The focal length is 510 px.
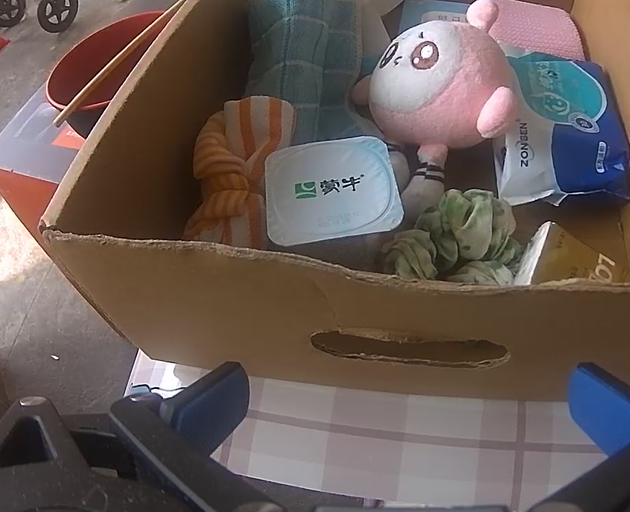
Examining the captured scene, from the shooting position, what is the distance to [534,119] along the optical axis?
0.25m

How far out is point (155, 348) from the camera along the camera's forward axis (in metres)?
0.23

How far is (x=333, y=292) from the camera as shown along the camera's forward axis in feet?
0.50

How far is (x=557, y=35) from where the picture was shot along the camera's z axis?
1.131ft

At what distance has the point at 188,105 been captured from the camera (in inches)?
9.82

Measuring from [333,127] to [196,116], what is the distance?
0.253ft

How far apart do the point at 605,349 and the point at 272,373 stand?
0.15 meters

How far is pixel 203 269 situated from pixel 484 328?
92 mm

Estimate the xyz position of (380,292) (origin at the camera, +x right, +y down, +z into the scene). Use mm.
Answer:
(19, 10, 146)

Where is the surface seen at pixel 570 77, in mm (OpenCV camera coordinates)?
(154, -112, 272)

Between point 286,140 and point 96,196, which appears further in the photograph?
point 286,140

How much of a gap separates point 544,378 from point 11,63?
202.2cm

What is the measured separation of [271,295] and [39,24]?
80.23 inches

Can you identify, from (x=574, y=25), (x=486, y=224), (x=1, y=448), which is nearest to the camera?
(x=1, y=448)

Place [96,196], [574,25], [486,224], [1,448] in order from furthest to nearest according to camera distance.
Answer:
[574,25] > [486,224] > [96,196] > [1,448]

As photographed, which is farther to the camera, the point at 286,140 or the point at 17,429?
the point at 286,140

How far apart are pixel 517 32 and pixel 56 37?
1.81 metres

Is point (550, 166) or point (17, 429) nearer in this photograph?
point (17, 429)

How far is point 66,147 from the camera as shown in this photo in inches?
18.23

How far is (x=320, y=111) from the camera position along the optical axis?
0.927 feet

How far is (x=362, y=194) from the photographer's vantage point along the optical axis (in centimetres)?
20.4

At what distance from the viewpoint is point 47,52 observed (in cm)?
154.8

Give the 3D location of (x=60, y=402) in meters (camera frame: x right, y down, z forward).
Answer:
(-0.475, 0.261, 0.818)
